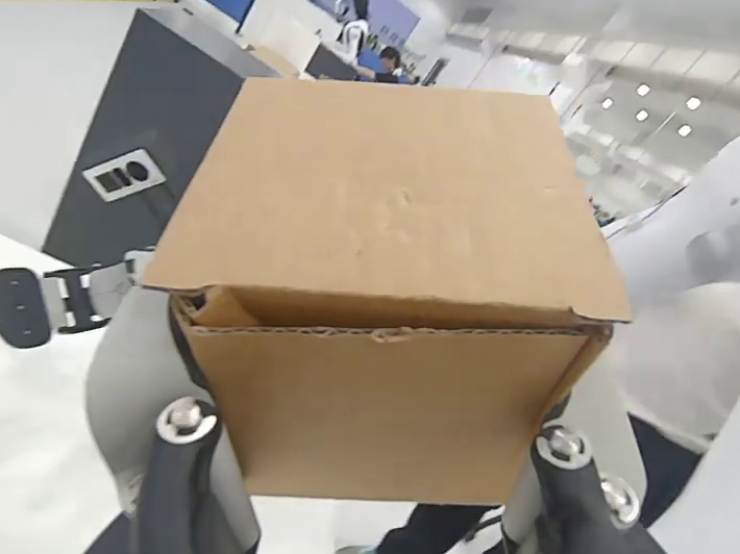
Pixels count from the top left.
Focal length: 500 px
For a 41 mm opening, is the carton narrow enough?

No.

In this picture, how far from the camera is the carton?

91 mm.

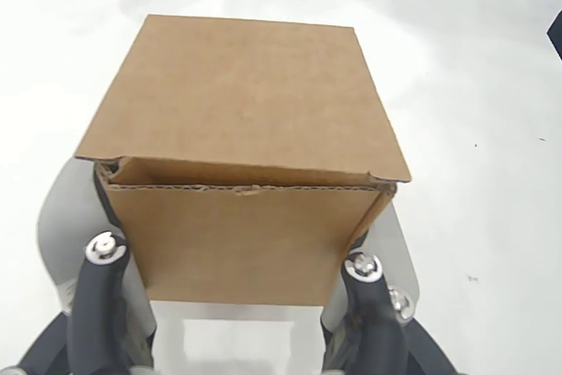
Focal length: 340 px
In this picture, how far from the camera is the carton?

99 mm.

